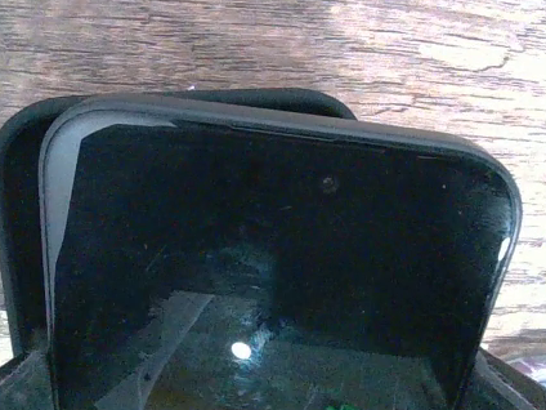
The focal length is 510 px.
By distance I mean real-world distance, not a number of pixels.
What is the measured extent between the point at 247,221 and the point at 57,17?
0.197 ft

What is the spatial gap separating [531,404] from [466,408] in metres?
0.018

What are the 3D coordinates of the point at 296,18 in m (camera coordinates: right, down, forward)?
(0.005, -0.041, 0.110)

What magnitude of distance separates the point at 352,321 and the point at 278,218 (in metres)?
0.022

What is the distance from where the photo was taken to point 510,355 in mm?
146

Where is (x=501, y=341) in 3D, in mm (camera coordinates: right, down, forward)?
(64, 38, 144)

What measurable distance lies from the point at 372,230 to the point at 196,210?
28mm

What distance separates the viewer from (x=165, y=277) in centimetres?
8.4

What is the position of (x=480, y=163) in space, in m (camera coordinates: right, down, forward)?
(0.031, -0.006, 0.076)

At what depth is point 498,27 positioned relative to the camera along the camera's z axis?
4.80 inches

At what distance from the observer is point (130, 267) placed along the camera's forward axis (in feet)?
0.273

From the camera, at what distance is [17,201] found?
98mm

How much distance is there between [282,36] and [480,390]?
0.258 feet

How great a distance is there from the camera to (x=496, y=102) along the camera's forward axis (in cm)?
12.6

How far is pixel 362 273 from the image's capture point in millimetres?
82

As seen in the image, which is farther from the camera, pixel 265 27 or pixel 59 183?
pixel 265 27

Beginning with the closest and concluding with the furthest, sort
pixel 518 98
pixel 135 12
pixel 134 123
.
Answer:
1. pixel 134 123
2. pixel 135 12
3. pixel 518 98

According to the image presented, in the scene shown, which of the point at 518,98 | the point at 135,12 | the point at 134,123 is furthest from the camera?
the point at 518,98

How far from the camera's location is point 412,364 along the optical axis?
88mm

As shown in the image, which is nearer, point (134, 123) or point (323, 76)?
point (134, 123)

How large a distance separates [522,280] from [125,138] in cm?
11.6

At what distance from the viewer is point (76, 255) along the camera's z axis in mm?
82
